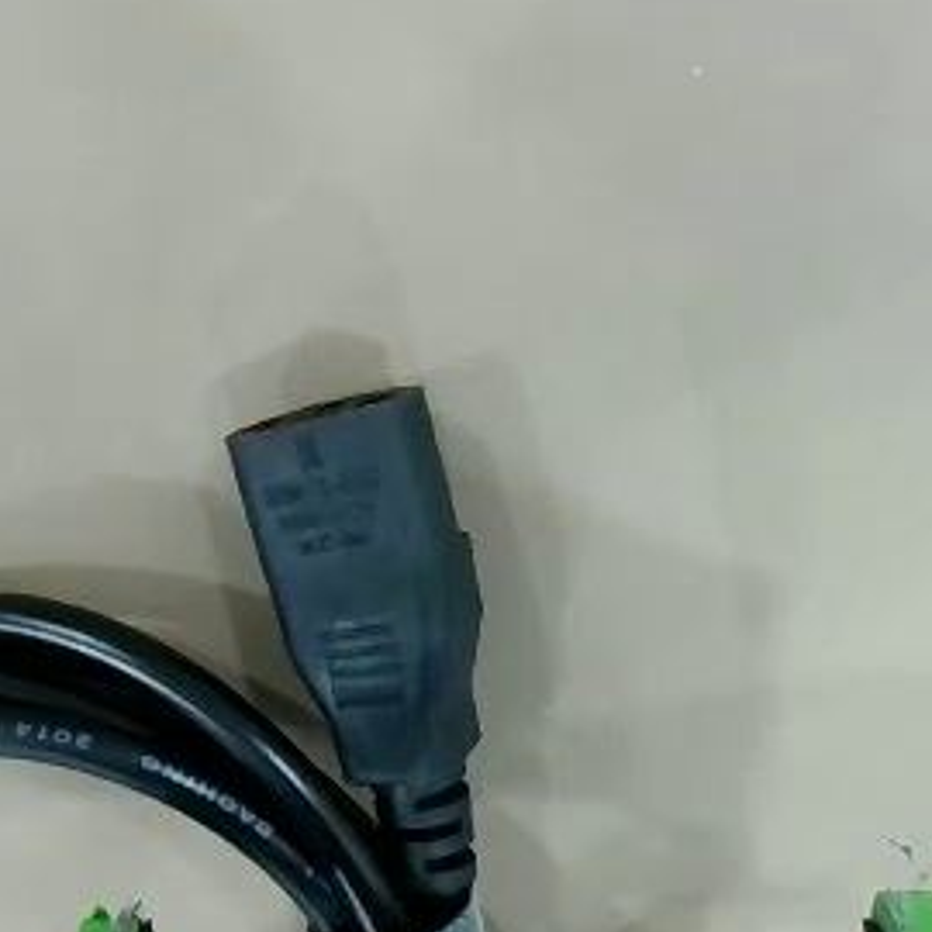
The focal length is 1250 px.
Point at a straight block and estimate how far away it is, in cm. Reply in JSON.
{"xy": [353, 598], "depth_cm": 13.7}
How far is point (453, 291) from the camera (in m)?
0.144
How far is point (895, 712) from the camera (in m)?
0.171
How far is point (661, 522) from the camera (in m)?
0.157
